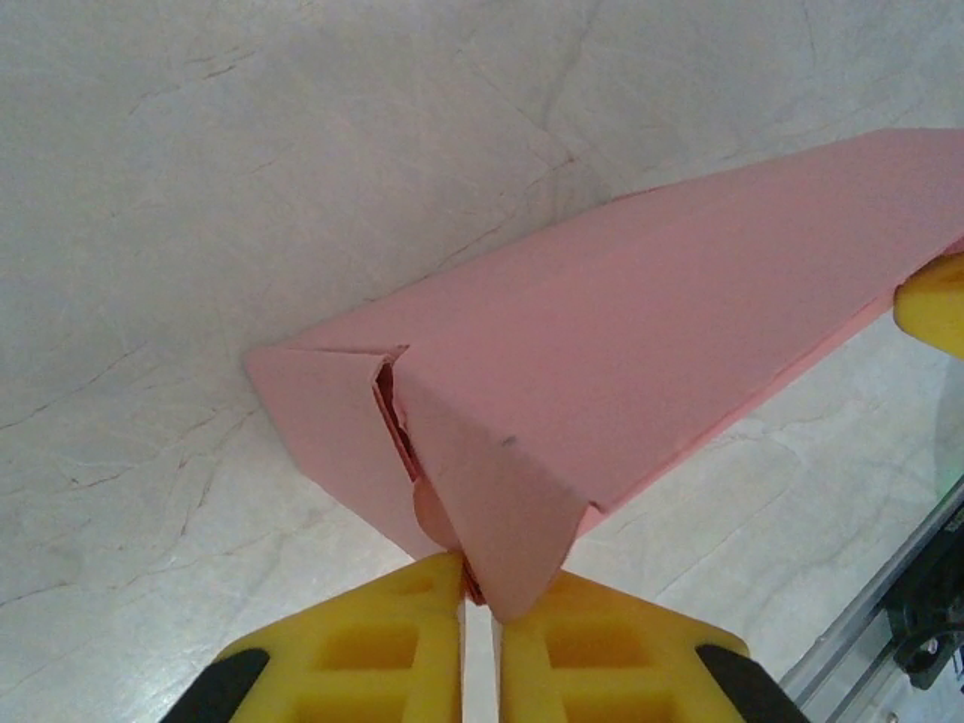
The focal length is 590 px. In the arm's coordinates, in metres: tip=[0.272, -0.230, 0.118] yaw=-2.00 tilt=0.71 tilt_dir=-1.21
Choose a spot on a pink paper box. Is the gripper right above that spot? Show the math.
Pink paper box: pixel (497, 402)
Where the gripper would land: (304, 489)
Offset right in the image ≈ -0.003 m
Offset up in the image ≈ 0.028 m
Image right, in the arm's axes = (cos(yaw), sin(yaw)) = (cos(-2.00), sin(-2.00)) = (-0.416, -0.909)
Image up, in the arm's axes = (-sin(yaw), cos(yaw)) = (0.909, -0.416)
Move = offset right × image right + offset up × image up = -0.003 × (-0.416, -0.909) + 0.028 × (0.909, -0.416) = (0.027, -0.009) m
Goal = tip + move = (0.272, -0.230) + (0.027, -0.009) = (0.299, -0.239) m
Length of the move = √(0.027² + (-0.009)²) = 0.028 m
Lined up (within 0.02 m)? 0.028 ≥ 0.02, so no
